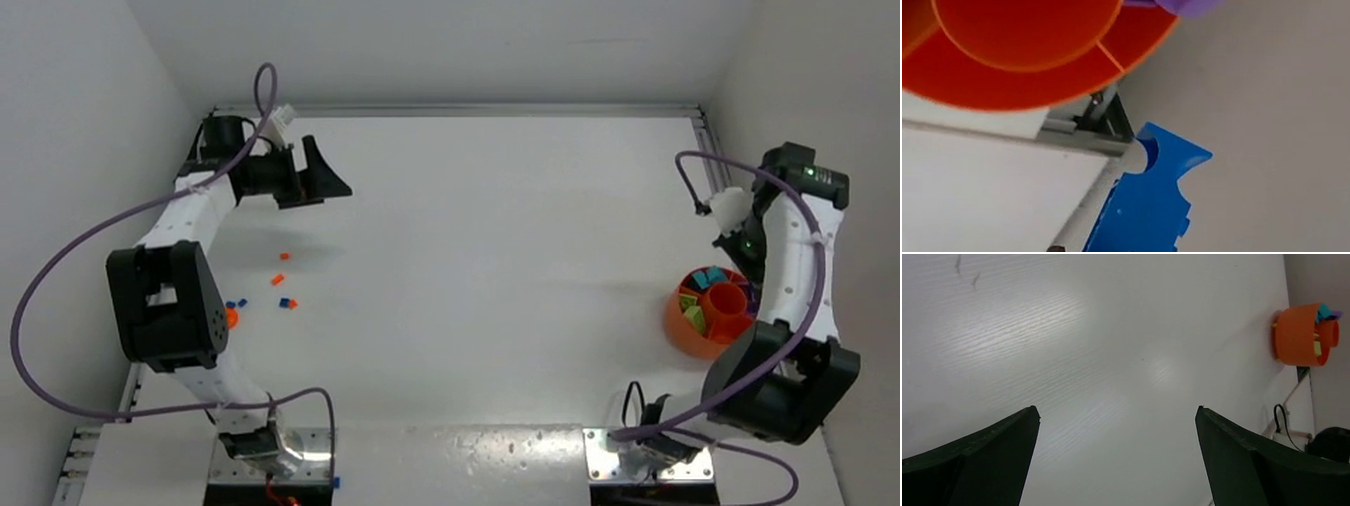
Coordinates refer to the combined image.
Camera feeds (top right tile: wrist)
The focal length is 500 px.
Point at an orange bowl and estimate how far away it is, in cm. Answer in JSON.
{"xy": [933, 76], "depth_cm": 21.2}
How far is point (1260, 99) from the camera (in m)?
0.287
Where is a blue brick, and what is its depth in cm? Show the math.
Position in the image: (1141, 209)
Edges: (1103, 206), (1177, 240)
Apparent size = √((1177 - 1103)² + (240 - 206)²) = 81 px
Actual size ≈ 2.1 cm
Distance = focal length × actual size / apparent size = 500 × 2.1 / 81 = 13.0 cm
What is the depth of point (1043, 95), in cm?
23.0
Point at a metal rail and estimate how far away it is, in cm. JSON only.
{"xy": [1084, 120], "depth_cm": 40.6}
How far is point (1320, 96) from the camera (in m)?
0.253
